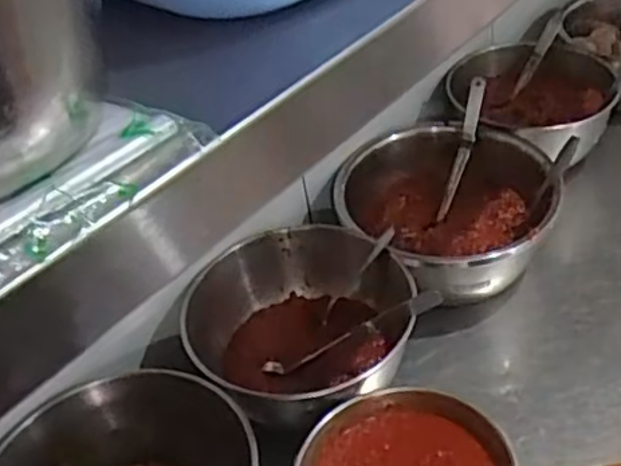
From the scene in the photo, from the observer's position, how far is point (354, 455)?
2.002 ft

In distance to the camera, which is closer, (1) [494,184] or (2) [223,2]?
(2) [223,2]

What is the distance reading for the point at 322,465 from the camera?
0.605 m

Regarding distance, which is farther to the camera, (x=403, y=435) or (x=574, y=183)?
(x=574, y=183)

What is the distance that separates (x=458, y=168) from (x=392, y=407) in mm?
345

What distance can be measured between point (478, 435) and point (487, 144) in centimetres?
38.0

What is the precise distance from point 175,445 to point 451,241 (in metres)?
0.352

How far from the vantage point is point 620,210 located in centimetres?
88.2

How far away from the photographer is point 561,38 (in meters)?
0.991

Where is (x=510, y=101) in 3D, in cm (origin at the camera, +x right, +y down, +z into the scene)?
(25.9, -17.0, 95.9)

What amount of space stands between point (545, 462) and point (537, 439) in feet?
0.067

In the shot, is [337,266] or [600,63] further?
[600,63]

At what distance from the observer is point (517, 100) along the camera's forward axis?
0.949m

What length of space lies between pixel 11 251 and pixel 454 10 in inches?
12.86

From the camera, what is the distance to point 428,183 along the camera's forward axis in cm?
93.1

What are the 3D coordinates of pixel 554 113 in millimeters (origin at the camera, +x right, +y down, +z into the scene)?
(304, -148, 917)

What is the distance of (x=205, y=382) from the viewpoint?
2.053 ft

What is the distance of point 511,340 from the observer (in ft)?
2.479

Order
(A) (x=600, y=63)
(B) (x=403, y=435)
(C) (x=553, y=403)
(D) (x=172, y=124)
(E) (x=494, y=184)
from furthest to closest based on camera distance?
(A) (x=600, y=63) → (E) (x=494, y=184) → (C) (x=553, y=403) → (B) (x=403, y=435) → (D) (x=172, y=124)

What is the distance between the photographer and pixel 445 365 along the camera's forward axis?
744 millimetres

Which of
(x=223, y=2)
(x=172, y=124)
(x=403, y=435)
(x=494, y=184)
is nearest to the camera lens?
(x=172, y=124)

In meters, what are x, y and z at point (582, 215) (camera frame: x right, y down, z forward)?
(0.325, -0.021, 0.880)

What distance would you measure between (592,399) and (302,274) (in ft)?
1.002
